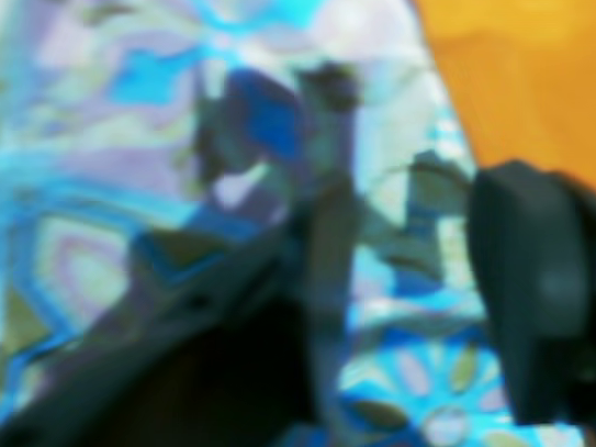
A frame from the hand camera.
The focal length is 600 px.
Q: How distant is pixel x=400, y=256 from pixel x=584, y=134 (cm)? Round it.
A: Approx. 6 cm
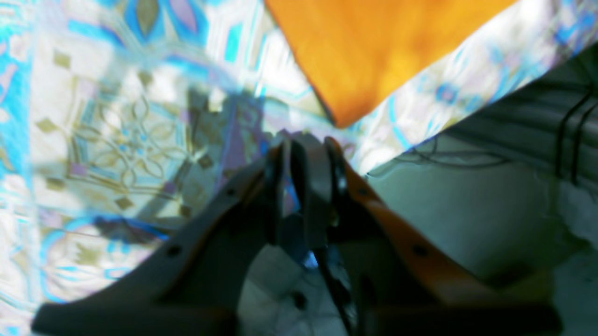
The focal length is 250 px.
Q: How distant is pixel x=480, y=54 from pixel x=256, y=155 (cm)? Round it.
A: Approx. 16 cm
